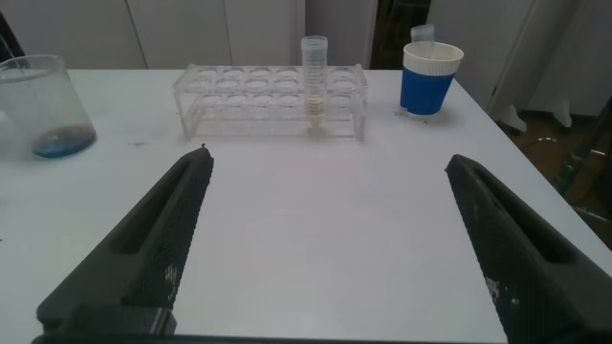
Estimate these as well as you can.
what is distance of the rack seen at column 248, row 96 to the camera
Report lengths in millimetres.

around 396 millimetres

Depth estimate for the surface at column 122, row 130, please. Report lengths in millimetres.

around 441 millimetres

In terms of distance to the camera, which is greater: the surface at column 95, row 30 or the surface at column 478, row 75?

the surface at column 478, row 75

